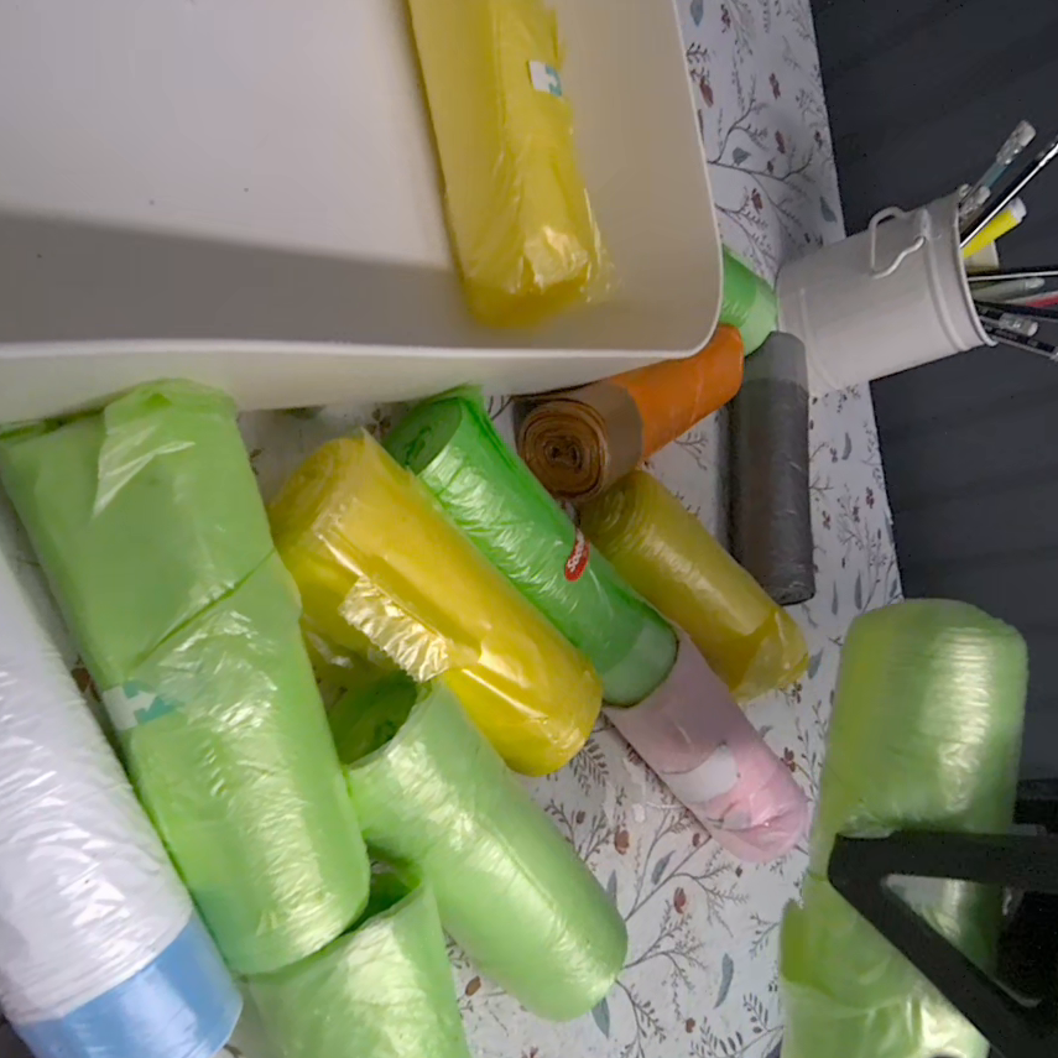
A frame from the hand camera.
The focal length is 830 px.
nearest pick (the pink roll at (684, 729), the whole grey roll at (767, 434))	The pink roll.
the pink roll at (684, 729) width estimate	0.046 metres.
